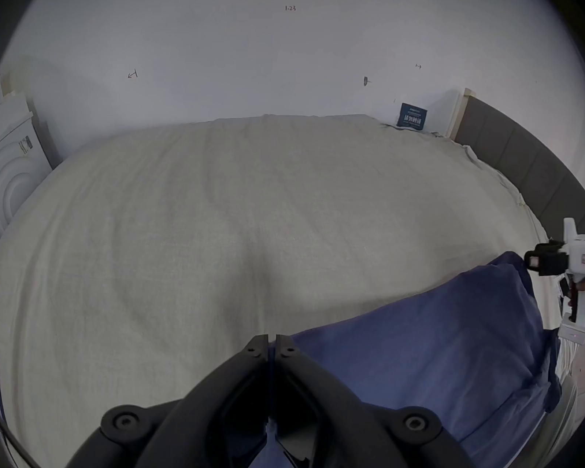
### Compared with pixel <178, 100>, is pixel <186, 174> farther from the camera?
No.

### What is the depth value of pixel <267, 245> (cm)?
~27.8 centimetres.

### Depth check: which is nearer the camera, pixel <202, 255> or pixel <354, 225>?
Pixel <202, 255>.

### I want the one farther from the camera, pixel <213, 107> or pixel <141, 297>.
Pixel <213, 107>.

